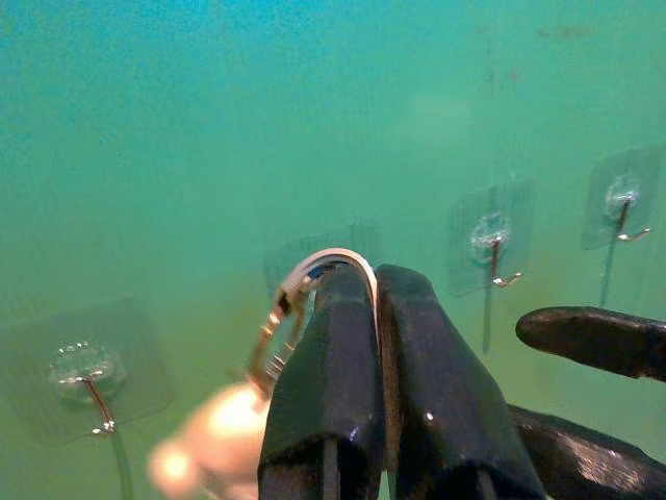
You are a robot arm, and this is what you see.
Input: What is the distance between the camera and point <599, 81>? Tell me briefly.
Output: About 8.7 inches from the camera.
Input: the depth at point <356, 72>? Tell me briefly.
Output: Close to 6.7 inches.
Input: Report the depth value at point <83, 224>. Tell me briefly.
Output: I'd say 6.0 inches.
Input: Which has the lower depth value, point <295, 18> or point <557, 238>? Tell me briefly.
Output: Closer: point <295, 18>
Input: quick q: point <509, 119> under 3.3 inches from the cam?
Output: No.
